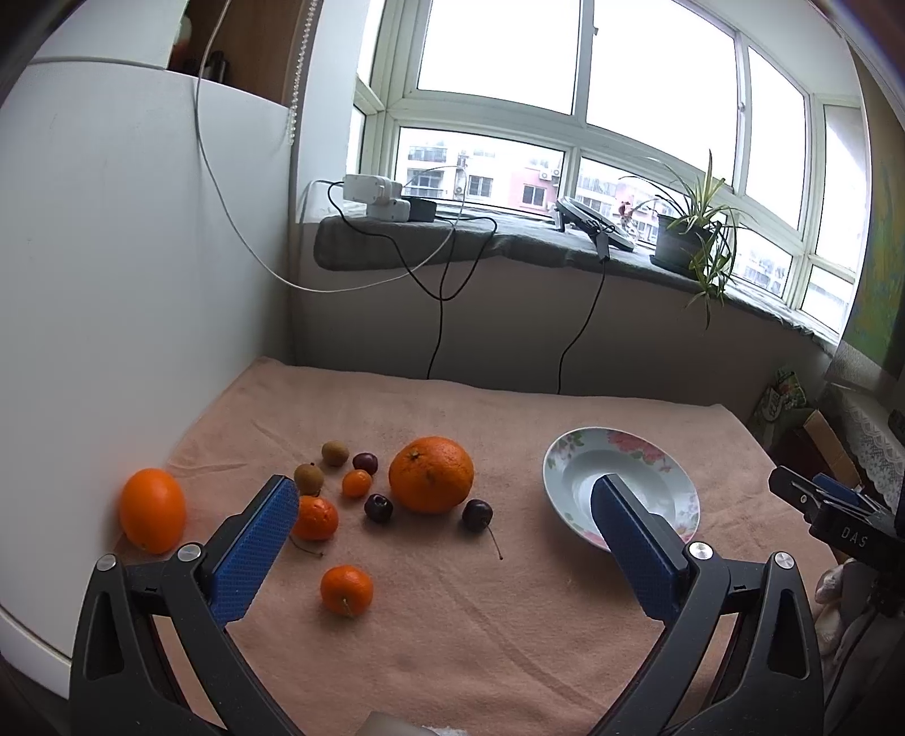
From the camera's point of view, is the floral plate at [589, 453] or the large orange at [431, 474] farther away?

the floral plate

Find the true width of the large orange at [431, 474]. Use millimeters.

71 millimeters

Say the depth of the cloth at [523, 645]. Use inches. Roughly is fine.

7 inches

